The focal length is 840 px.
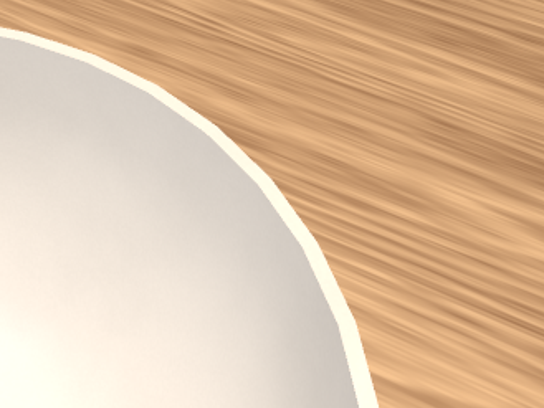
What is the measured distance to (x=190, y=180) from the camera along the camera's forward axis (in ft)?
0.574

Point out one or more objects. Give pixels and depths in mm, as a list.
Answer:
- bowl (0, 301): 206 mm

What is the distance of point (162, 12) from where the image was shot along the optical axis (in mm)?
322

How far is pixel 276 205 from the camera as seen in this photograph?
6.05 inches

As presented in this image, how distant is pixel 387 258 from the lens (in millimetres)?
253

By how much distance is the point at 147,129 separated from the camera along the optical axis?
0.177 m

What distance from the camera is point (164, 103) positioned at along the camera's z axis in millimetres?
169

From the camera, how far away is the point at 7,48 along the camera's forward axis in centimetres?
18.0

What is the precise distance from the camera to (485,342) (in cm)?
23.7
